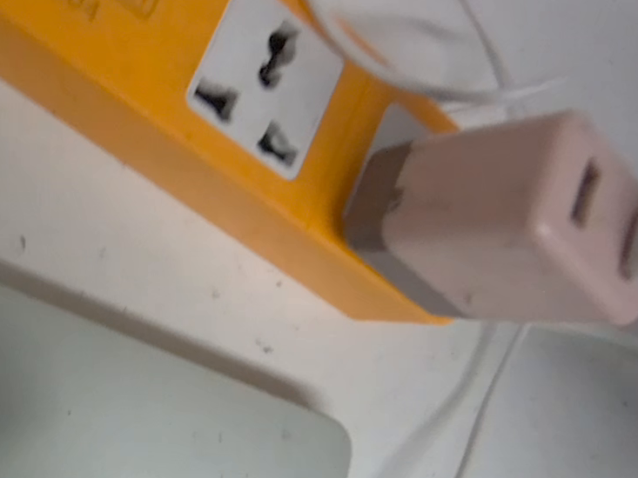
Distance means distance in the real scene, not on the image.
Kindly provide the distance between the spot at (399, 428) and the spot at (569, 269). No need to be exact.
9 cm
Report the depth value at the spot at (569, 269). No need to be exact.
14 cm
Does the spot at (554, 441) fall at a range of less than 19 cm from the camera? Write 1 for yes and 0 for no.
0
